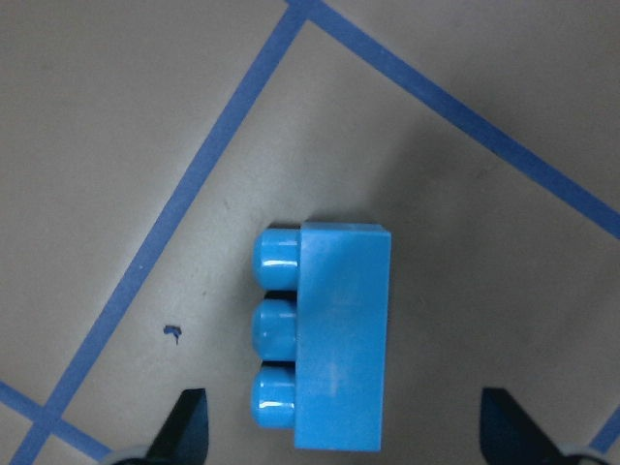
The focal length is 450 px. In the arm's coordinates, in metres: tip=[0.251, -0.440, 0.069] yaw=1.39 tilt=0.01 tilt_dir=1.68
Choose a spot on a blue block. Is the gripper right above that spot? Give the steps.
Blue block: pixel (327, 333)
Where the gripper would land: (342, 365)
Error right in the image ≈ -0.006 m
Error up in the image ≈ 0.013 m
Image right, in the arm's axes = (cos(yaw), sin(yaw)) = (cos(1.39), sin(1.39)) = (0.180, 0.984)
Image up, in the arm's axes = (-sin(yaw), cos(yaw)) = (-0.984, 0.180)
Move = error right × image right + error up × image up = -0.006 × (0.180, 0.984) + 0.013 × (-0.984, 0.180) = (-0.014, -0.004) m
New position = tip + move = (0.251, -0.440) + (-0.014, -0.004) = (0.237, -0.444) m
Distance to move = √((-0.014)² + (-0.004)²) = 0.015 m
Lined up (within 0.02 m)? 0.015 < 0.02, so yes
